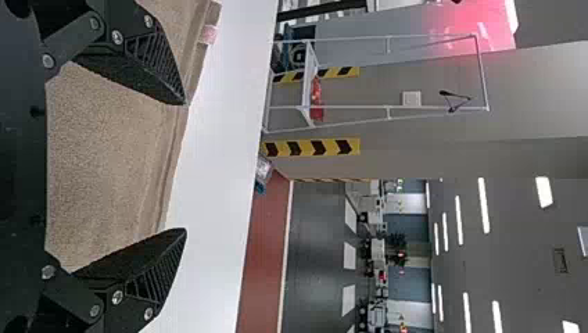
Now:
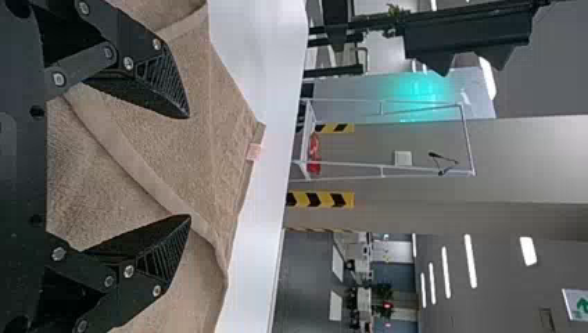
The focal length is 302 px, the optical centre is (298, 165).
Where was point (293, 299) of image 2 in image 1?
[305, 249]
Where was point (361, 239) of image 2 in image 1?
[373, 192]
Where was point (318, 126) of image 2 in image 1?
[320, 71]
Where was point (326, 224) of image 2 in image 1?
[334, 173]
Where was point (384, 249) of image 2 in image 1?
[398, 201]
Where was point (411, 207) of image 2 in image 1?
[420, 149]
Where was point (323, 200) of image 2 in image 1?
[329, 147]
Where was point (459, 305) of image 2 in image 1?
[472, 251]
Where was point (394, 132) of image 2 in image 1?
[402, 71]
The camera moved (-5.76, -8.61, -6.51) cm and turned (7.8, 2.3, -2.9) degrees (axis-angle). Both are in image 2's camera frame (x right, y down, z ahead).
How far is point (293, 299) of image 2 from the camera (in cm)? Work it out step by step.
Same point in image 1: (305, 249)
Lens distortion: small
Without the rotation = (305, 249) rotated by (-7.8, -2.3, 2.9) degrees = (287, 295)
Shift in x = 287 - 293 = -6 px, too small to triangulate
Estimated depth ≈ 353.9 cm
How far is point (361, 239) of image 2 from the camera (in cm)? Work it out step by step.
Same point in image 1: (373, 192)
Lens distortion: small
Without the rotation = (373, 192) rotated by (-7.8, -2.3, 2.9) degrees = (359, 237)
Shift in x = 359 - 361 = -2 px, too small to triangulate
Estimated depth ≈ 821.4 cm
